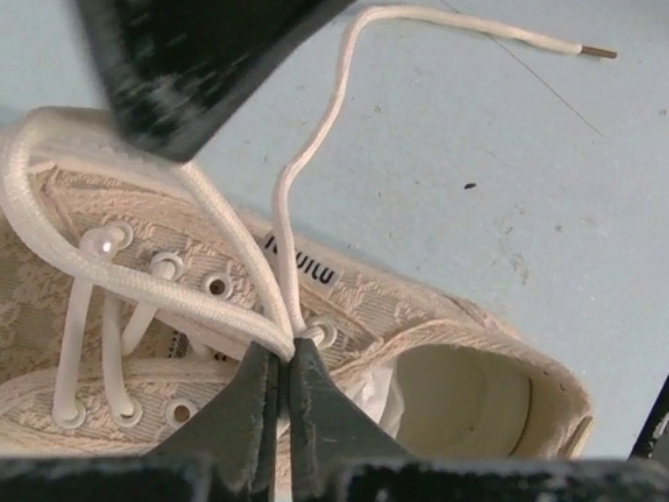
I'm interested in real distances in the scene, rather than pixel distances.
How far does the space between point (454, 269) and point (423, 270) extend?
0.048 feet

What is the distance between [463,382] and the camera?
186 mm

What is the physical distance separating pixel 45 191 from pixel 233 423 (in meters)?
0.102

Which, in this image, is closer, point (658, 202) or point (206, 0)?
point (206, 0)

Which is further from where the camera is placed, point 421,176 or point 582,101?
point 582,101

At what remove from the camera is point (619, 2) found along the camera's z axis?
27.9 centimetres

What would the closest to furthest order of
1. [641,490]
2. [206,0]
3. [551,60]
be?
[641,490]
[206,0]
[551,60]

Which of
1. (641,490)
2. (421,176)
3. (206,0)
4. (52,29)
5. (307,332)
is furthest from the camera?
(421,176)

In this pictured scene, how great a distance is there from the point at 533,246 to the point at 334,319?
136mm

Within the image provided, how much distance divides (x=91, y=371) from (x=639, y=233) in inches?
9.87

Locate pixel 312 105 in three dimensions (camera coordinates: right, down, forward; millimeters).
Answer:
(-9, -56, 231)

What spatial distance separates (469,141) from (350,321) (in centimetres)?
12.3

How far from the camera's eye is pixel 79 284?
14.7 centimetres

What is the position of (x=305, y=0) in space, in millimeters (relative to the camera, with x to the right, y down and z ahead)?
(-4, -31, 75)

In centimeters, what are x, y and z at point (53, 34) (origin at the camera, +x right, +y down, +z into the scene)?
(-9.7, -7.4, 19.8)

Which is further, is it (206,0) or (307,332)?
(307,332)

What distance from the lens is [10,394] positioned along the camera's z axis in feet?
0.485

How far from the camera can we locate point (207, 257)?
162mm

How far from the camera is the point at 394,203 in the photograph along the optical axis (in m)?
0.243

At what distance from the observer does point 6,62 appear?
0.634ft

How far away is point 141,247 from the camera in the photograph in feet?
0.521

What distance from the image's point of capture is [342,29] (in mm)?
234

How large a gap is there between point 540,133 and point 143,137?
22.2cm
